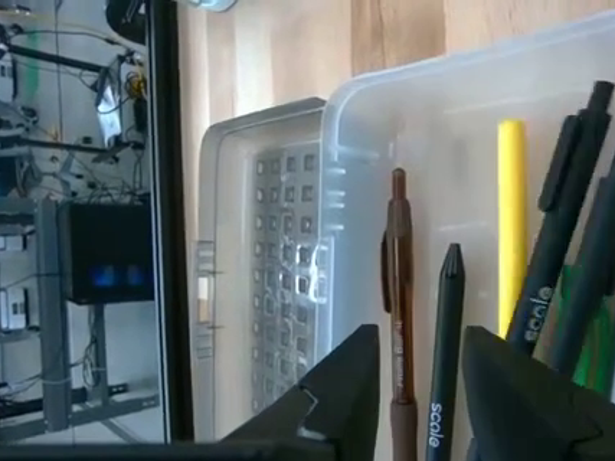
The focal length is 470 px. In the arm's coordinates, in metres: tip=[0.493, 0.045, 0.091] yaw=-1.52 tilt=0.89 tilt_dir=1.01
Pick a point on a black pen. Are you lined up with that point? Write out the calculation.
Black pen: pixel (609, 224)
Going straight down, the gripper lands at: (546, 336)
Offset right in the picture ≈ 0.024 m
Offset up in the picture ≈ 0.033 m
Picture right, in the arm's axes = (cos(yaw), sin(yaw)) = (cos(-1.52), sin(-1.52)) = (0.051, -0.999)
Picture up, in the arm's axes = (-sin(yaw), cos(yaw)) = (0.999, 0.051)
Move = offset right · picture right + offset up · picture up = 0.024 · (0.051, -0.999) + 0.033 · (0.999, 0.051) = (0.034, -0.022) m
New position = tip + move = (0.493, 0.045) + (0.034, -0.022) = (0.527, 0.023) m
Distance to move = √(0.034² + (-0.022)²) = 0.040 m
Lined up (within 0.02 m)? 0.040 ≥ 0.02, so no
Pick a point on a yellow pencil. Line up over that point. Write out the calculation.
Yellow pencil: pixel (513, 146)
Going straight down, the gripper lands at: (546, 336)
Offset right in the picture ≈ -0.007 m
Offset up in the picture ≈ 0.065 m
Picture right, in the arm's axes = (cos(yaw), sin(yaw)) = (cos(-1.52), sin(-1.52)) = (0.051, -0.999)
Picture up, in the arm's axes = (-sin(yaw), cos(yaw)) = (0.999, 0.051)
Move = offset right · picture right + offset up · picture up = -0.007 · (0.051, -0.999) + 0.065 · (0.999, 0.051) = (0.065, 0.010) m
New position = tip + move = (0.493, 0.045) + (0.065, 0.010) = (0.558, 0.055) m
Distance to move = √(0.065² + 0.010²) = 0.066 m
Lined up before moving (within 0.02 m)? 0.066 ≥ 0.02, so no
